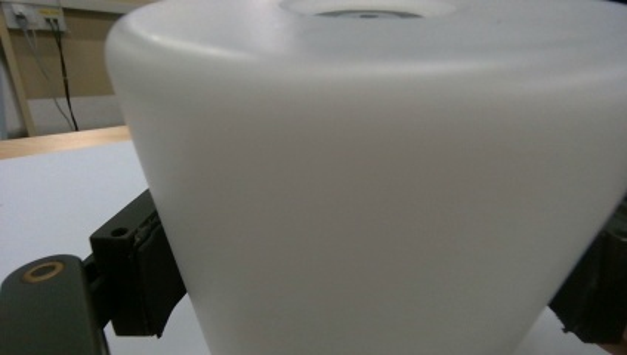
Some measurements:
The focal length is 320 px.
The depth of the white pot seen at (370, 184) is 5 cm.
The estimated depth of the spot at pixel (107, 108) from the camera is 143 cm.
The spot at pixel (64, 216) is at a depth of 27 cm.
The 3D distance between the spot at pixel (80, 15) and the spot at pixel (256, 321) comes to 159 cm.
